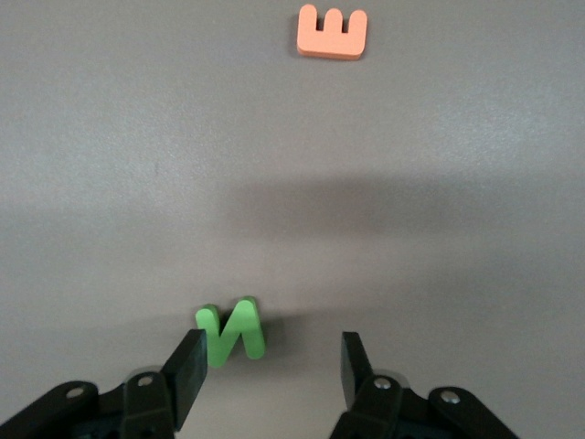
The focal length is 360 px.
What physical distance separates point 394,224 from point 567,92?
0.361 feet

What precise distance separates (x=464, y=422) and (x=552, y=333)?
140 mm

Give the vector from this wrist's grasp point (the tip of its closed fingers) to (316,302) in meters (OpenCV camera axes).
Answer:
(0.022, -0.021, 0.022)

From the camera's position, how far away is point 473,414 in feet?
0.317

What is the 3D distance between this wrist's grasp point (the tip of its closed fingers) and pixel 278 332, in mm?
23

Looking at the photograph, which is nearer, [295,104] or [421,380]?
[295,104]

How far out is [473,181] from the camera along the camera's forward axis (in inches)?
7.17

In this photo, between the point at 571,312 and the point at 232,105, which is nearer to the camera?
the point at 232,105

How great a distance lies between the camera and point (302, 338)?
18.8 centimetres

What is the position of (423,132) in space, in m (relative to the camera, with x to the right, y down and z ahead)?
(0.065, -0.046, 0.178)

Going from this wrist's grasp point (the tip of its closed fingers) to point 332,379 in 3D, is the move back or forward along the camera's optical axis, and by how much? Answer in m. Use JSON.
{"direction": "forward", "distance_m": 0.027}

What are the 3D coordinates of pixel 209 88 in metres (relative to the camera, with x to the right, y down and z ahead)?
(-0.041, -0.065, 0.171)

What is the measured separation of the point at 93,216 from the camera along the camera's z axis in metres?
0.176

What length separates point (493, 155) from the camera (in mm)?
181

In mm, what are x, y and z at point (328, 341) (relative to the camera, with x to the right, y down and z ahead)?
(18, 63, 189)

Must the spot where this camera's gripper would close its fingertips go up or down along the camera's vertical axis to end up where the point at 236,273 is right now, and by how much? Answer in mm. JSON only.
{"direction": "up", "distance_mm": 37}

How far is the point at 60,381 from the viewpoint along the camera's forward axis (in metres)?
0.185

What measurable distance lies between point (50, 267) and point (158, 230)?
58 mm

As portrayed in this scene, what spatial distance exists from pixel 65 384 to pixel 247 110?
132mm

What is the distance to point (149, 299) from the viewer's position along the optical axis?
182 mm

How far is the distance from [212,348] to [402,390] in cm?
10.2

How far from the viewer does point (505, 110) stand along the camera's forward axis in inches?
7.03

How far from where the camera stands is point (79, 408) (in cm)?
9.9

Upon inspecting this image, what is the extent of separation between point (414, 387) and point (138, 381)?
14.8 centimetres
